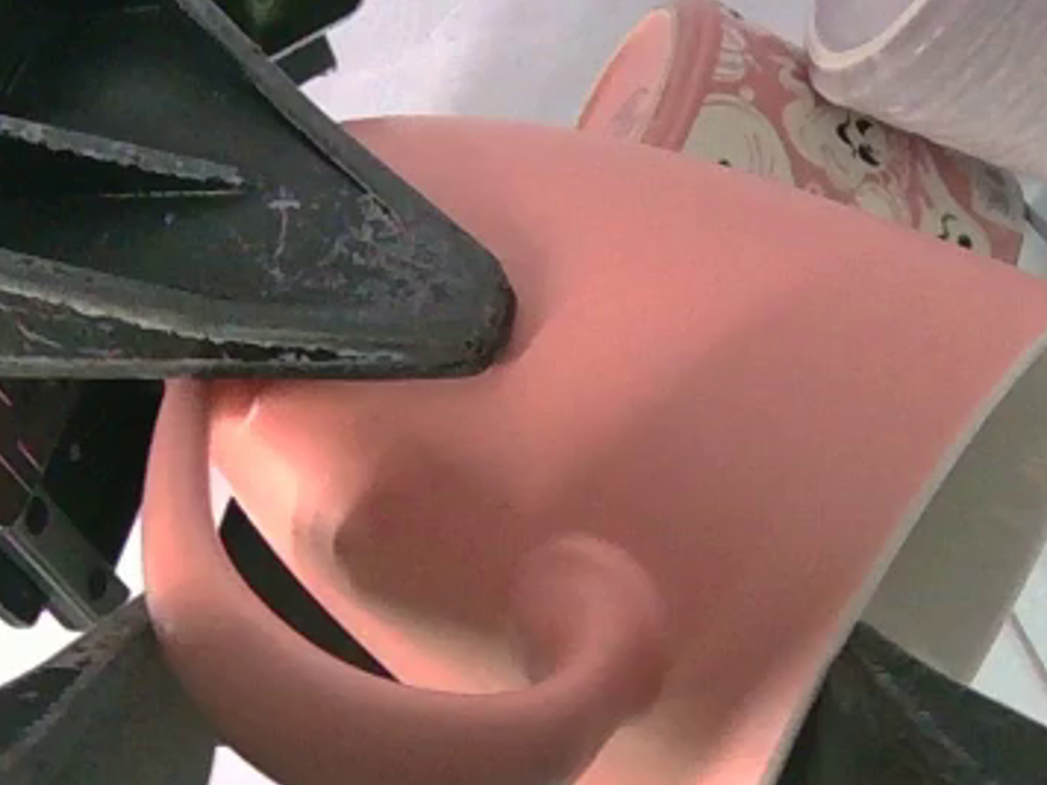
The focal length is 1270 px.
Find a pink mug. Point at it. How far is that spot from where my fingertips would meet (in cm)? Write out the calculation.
Where the fingertips would meet: pixel (482, 589), depth: about 14.9 cm
Pink mug: pixel (748, 460), depth: about 11.5 cm
Ahead = object depth - fingertip depth = 11.5 - 14.9 = -3.4 cm
Right of the fingertips: about 2.4 cm
Down from the fingertips: about -1.5 cm
Distance = sqrt(ahead^2 + right^2 + down^2) = sqrt((-3.4)^2 + 2.4^2 + (-1.5)^2) = 4.4 cm
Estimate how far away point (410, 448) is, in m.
0.129
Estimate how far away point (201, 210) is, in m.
0.144
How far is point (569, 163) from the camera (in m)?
0.146
